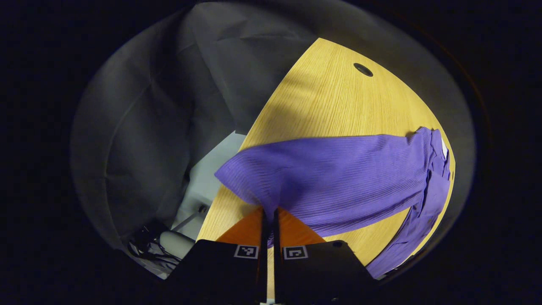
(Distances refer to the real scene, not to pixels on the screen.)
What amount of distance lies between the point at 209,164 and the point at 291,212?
2.645ft

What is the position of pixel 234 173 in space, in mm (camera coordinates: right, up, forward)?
(-38, -21, 137)

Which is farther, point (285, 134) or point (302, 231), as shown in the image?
point (285, 134)

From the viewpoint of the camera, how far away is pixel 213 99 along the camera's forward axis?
561mm

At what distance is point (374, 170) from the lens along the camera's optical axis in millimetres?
154

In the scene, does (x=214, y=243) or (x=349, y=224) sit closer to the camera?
(x=214, y=243)

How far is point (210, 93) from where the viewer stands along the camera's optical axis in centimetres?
51.6

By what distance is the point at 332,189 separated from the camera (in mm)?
147

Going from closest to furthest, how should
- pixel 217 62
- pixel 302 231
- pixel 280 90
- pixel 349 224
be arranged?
pixel 302 231, pixel 349 224, pixel 280 90, pixel 217 62

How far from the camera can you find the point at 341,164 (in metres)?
0.152

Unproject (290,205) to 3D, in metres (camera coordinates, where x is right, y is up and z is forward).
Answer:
(0.022, -0.063, 0.141)

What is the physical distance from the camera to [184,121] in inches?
18.97

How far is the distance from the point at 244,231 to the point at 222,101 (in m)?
0.687

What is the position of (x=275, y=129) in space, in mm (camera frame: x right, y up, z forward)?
(5, 35, 158)

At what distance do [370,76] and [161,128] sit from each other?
2.147ft

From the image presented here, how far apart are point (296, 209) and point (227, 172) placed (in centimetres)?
8.9

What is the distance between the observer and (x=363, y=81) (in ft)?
0.638

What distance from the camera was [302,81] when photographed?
6.98 inches

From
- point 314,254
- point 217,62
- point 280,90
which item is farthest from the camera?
point 217,62

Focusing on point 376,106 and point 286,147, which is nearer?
point 286,147

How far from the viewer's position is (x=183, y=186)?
2.269ft

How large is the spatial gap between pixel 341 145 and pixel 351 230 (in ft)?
0.428

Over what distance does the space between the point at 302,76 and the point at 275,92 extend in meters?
0.066
